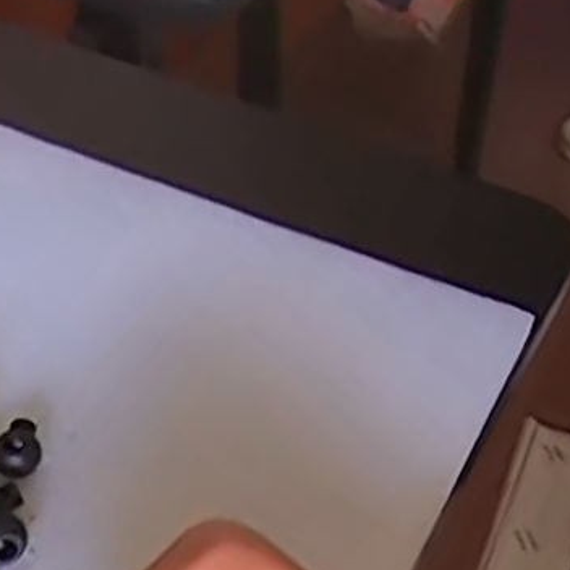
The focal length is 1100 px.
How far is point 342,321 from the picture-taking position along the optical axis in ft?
1.31

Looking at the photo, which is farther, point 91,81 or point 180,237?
point 91,81

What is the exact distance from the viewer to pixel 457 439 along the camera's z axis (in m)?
0.38

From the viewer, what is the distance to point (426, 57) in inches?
50.82

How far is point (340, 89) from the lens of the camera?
133.6cm

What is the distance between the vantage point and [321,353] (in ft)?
1.27

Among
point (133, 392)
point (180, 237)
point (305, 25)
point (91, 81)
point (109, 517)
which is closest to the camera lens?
point (109, 517)

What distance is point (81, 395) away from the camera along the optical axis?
1.264 feet

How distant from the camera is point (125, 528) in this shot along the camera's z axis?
1.123 ft

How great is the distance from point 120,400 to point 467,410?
122 millimetres

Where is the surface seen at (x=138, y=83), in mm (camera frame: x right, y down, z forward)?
(-74, -102, 560)

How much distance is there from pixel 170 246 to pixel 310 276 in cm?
5.6

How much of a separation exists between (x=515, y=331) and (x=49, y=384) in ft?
0.57

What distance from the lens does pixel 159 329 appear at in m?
0.39

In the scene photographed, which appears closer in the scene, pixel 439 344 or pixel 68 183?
pixel 439 344

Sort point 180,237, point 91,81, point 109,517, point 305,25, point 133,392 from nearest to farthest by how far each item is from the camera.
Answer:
point 109,517 < point 133,392 < point 180,237 < point 91,81 < point 305,25

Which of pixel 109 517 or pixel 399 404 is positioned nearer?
pixel 109 517

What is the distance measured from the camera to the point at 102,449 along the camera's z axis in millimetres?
370

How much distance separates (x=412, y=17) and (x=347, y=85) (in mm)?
118

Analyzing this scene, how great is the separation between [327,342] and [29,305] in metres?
0.12

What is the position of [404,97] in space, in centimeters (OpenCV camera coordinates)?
(14.1, -22.1, 130.5)

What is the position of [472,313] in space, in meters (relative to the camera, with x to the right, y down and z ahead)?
(0.072, 0.011, 0.418)

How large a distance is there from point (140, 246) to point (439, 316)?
118 mm
